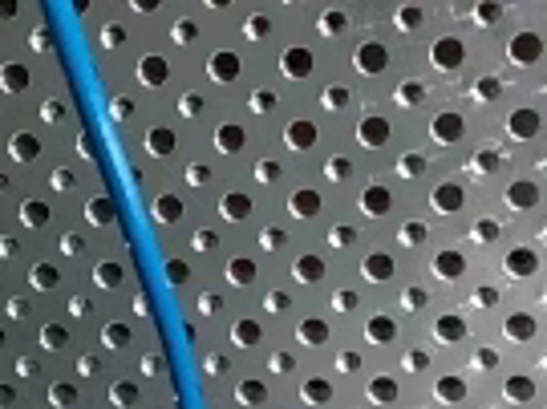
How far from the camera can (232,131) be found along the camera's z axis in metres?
0.352

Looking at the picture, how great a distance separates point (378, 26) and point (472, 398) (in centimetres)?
11.4

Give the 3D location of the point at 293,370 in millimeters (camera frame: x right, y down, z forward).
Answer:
(6, 50, 366)

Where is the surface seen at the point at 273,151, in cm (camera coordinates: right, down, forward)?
(0.0, -1.5, 34.5)

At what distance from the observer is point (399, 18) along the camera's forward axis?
1.087 feet

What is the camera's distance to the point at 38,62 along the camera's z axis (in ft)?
1.127

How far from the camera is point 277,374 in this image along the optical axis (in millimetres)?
367

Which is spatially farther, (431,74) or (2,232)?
(2,232)

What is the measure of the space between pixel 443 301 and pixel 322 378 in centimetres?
4.4

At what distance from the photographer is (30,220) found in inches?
14.20

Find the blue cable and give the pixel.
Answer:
(107,164)

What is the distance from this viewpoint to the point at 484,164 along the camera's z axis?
345mm

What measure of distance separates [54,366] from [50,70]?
0.302ft

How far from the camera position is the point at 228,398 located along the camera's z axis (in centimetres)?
37.1

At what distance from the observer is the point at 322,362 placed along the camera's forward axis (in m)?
0.365

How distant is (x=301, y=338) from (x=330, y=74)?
7.9 centimetres

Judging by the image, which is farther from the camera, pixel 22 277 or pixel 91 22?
pixel 22 277
